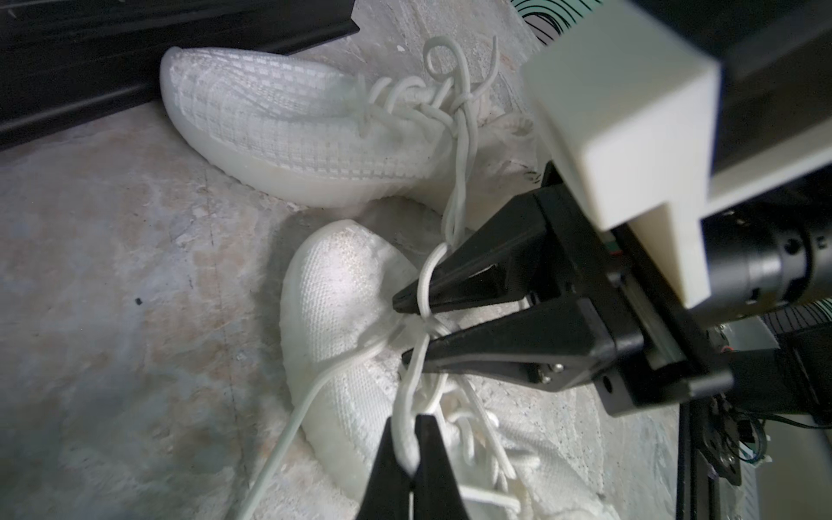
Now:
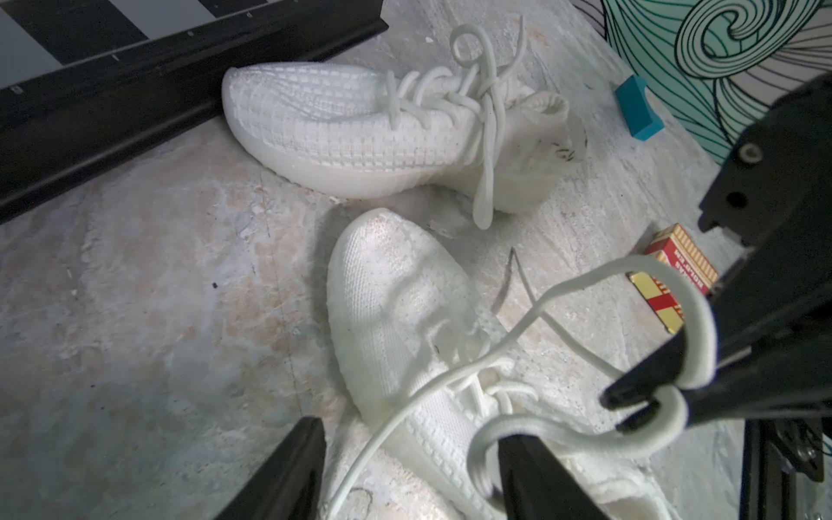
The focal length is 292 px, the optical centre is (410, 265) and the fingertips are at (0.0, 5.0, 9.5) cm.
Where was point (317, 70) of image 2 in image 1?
[279, 63]
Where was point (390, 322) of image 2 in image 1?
[352, 346]
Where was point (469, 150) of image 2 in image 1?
[441, 164]
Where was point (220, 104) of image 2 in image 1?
[157, 87]
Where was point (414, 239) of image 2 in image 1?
[382, 256]
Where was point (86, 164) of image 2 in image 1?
out of view
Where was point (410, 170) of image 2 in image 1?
[379, 180]
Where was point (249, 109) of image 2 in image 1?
[194, 97]
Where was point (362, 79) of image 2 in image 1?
[329, 79]
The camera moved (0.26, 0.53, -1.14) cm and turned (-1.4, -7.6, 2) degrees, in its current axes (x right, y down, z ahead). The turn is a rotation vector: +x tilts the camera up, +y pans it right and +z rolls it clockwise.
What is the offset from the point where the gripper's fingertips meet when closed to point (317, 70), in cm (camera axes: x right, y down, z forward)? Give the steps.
Same point in image 1: (279, 63)
Lens distortion: small
With the camera's turn undone = (279, 63) rotated by (1.4, 7.6, -2) degrees = (315, 67)
Shift in y = 67 - 70 = -3 px, too small to triangulate
Estimated depth ≈ 17.4 cm
Right of the camera ≈ -5.5 cm
Down from the camera ≈ -10.9 cm
From the fingertips = (right, down, depth) - fingertips = (-5.5, -10.9, 17.4) - (0.0, 5.0, 9.5) = (-5.5, -15.9, 7.9) cm
If I closed now, would that point be between the fingertips? no
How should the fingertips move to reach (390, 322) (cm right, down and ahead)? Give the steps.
Same point in image 1: (352, 346)
Lens distortion: small
With the camera's turn undone = (352, 346) rotated by (1.4, 7.6, -2) degrees = (394, 338)
Shift in y = 338 - 322 = 16 px
Pixels from centre = 338 - 265 = 73 px
Depth = (focal length * move down - pixels from centre * move ahead) / shift = (292 * 0.53 - 73 * (-1.14)) / 16 = (154.76 - (-83.22)) / 16 = 237.98 / 16 = 14.9 cm
Right of the camera ≈ -1.0 cm
Down from the camera ≈ 2.7 cm
From the fingertips = (right, down, depth) - fingertips = (-1.0, 2.7, 14.9) - (0.0, 5.0, 9.5) = (-1.0, -2.3, 5.4) cm
If I closed now, would that point be between the fingertips? no
